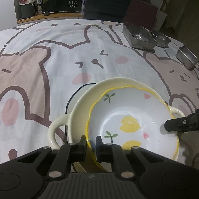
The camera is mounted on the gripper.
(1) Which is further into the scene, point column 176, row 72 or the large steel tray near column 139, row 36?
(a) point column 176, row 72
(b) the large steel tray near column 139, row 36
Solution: (b) the large steel tray near column 139, row 36
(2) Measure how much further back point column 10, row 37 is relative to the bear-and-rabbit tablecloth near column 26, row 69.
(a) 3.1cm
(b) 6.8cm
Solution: (b) 6.8cm
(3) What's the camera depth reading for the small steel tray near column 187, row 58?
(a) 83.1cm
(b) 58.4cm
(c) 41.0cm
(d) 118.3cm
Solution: (c) 41.0cm
